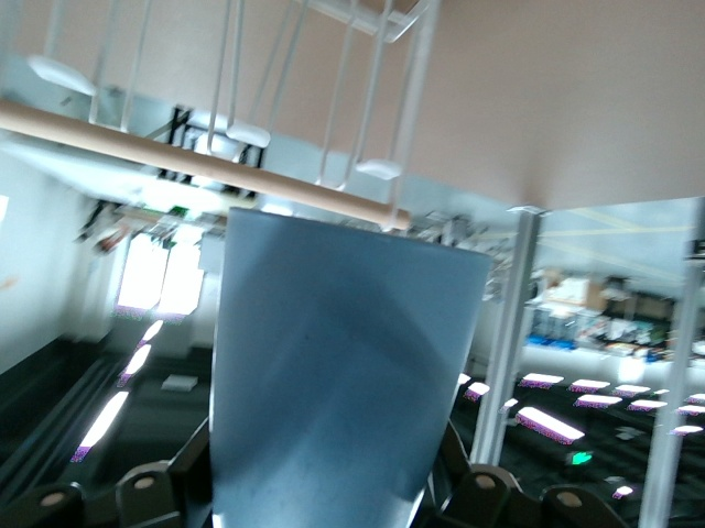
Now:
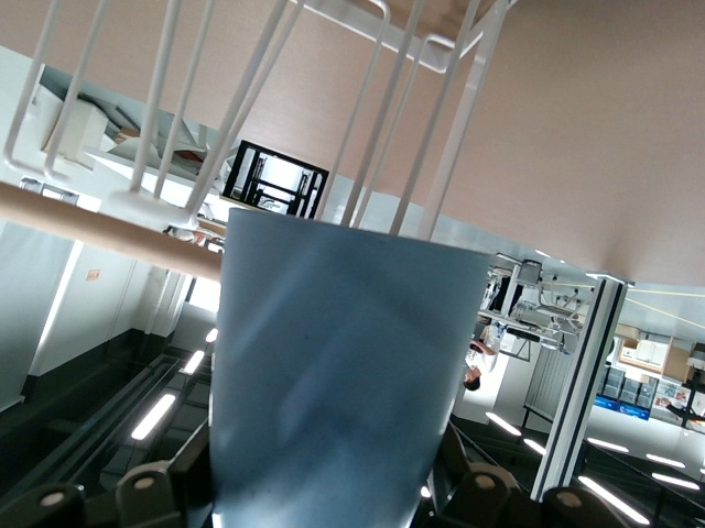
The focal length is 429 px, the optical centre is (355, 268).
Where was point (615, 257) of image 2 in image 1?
[531, 189]
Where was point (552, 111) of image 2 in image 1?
[476, 60]
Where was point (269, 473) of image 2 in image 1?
moved
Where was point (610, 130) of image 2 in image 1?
[519, 72]
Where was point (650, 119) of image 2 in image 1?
[545, 61]
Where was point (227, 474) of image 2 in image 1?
on the gripper
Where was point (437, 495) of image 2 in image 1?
on the gripper
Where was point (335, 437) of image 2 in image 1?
moved
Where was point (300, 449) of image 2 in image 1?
moved
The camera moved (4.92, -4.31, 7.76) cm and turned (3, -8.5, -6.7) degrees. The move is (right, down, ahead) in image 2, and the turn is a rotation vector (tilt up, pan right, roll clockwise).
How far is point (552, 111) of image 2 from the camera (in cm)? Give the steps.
In image 1: (476, 60)
Lens distortion: small
Corrected for the turn = (476, 60) rotated by (-3, 8.5, 6.7) degrees = (568, 96)
Parallax in x = 568 - 552 = 16 px
Pixels from centre = 568 - 355 = 213 px
Depth = (focal length × move right - pixels from centre × move ahead) / parallax = (429 × 4.92 - 213 × 7.76) / 16 = (2110.68 - 1652.88) / 16 = 457.8 / 16 = 28.6 cm
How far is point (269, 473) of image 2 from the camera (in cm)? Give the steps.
In image 1: it moved, so can't triangulate
Depth by eye ≈ 10.7 cm
